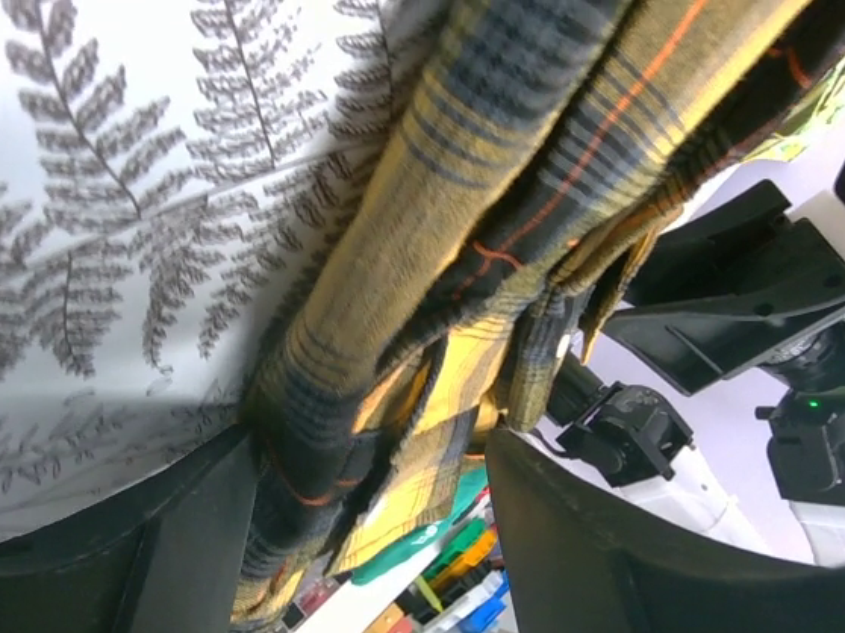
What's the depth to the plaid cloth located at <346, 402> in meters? 0.126 metres
